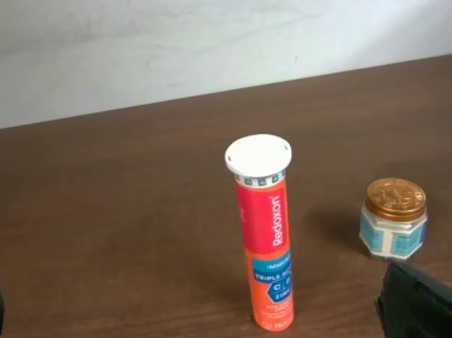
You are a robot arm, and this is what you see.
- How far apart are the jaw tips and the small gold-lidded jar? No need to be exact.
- Roughly 22 cm.
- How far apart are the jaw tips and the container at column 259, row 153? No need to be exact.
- Roughly 11 cm.
